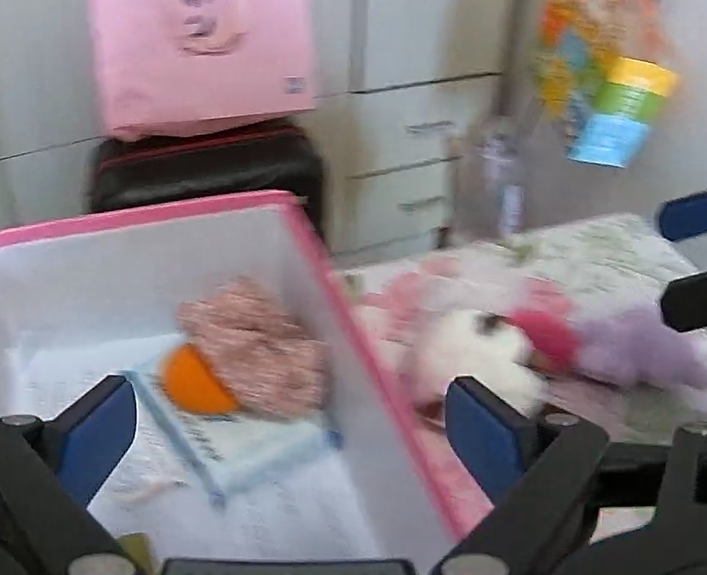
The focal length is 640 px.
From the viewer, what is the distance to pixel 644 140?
36.84 inches

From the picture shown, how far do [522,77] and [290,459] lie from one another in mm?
1076

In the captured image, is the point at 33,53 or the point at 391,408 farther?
the point at 33,53

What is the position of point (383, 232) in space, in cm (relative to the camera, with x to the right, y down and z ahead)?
(6.7, -12.2, 140.0)

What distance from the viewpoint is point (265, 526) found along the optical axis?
1.094 ft

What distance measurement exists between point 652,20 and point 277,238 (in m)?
0.754

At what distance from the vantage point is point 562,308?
19.67 inches

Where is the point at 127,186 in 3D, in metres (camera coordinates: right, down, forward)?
(-0.316, -0.140, 0.845)

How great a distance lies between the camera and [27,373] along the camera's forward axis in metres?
0.391

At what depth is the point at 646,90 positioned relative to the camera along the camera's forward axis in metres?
0.831

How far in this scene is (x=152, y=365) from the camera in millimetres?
397

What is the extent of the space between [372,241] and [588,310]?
922mm

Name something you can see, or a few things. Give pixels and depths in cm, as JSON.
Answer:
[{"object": "orange ball", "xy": [197, 382], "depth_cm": 34.6}, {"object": "pink box", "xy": [359, 353], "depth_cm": 31.0}, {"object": "black suitcase", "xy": [205, 169], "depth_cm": 87.9}, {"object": "pink tote bag", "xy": [205, 46], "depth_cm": 83.7}, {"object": "white fluffy toy", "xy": [465, 348], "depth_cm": 36.9}, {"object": "plastic packet", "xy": [235, 451], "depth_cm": 34.9}]

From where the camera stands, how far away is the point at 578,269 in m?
0.540

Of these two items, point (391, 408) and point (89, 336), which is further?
point (89, 336)

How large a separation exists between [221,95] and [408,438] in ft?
2.345

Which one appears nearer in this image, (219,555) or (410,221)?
(219,555)

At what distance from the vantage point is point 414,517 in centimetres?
27.3
